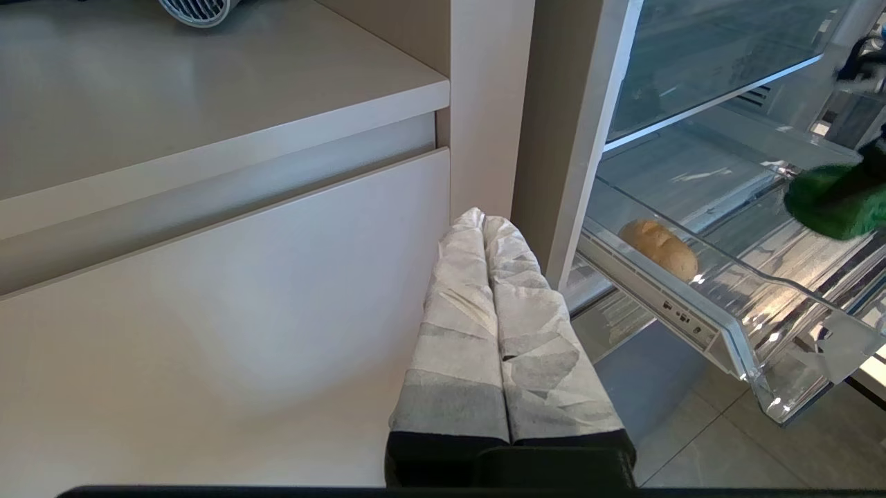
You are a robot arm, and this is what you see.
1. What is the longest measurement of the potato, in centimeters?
8.9 centimeters.
